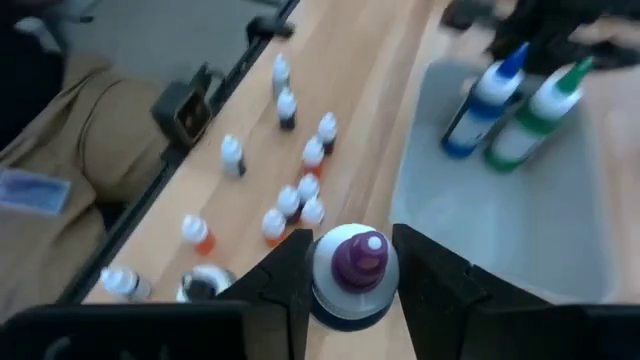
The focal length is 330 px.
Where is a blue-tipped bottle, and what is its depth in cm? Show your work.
Pixel: (496, 85)
Opposite edges: (471, 89), (504, 109)
Size in the image = sqrt((504 - 471)^2 + (109 - 89)^2) = 39 px
Physical size: about 3.1 cm
Distance from the camera = focal length * physical size / size in the image = 330 * 3.1 / 39 = 26.2 cm
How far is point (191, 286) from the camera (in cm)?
15.9
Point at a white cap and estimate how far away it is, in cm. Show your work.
Pixel: (287, 196)
Opposite edges: (280, 192), (297, 209)
Size in the image = sqrt((297 - 280)^2 + (209 - 192)^2) = 24 px
Physical size: about 2.0 cm
Distance from the camera = focal length * physical size / size in the image = 330 * 2.0 / 24 = 27.5 cm
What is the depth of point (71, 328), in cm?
3.6
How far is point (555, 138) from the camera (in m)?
0.286
